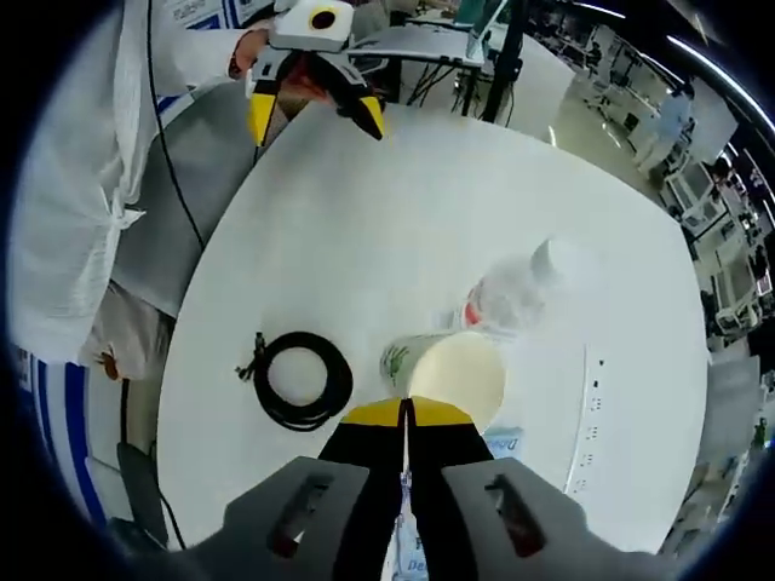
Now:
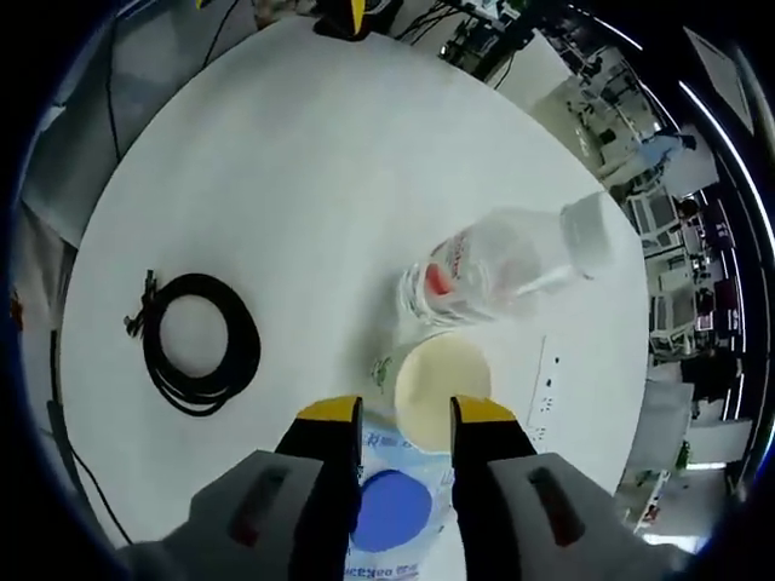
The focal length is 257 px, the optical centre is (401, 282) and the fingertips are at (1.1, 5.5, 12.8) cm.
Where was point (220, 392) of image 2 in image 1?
[321, 414]
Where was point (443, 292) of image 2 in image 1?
[475, 321]
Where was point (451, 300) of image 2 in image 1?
[481, 326]
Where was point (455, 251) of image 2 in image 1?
[477, 293]
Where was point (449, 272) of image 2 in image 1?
[476, 308]
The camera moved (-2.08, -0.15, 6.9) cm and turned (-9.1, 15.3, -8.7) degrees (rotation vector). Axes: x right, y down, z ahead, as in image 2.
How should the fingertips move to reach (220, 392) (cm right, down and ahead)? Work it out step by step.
Match in image 1: (321, 414)
Lens distortion: too large to triangulate
Depth ~ 14.4 cm
Right of the camera ~ -13.7 cm
Down from the camera ~ 8.3 cm
Offset = (right, down, depth) - fingertips = (-13.7, 8.3, 14.4) - (1.1, 5.5, 12.8) = (-14.8, 2.8, 1.6) cm
Between the fingers? no
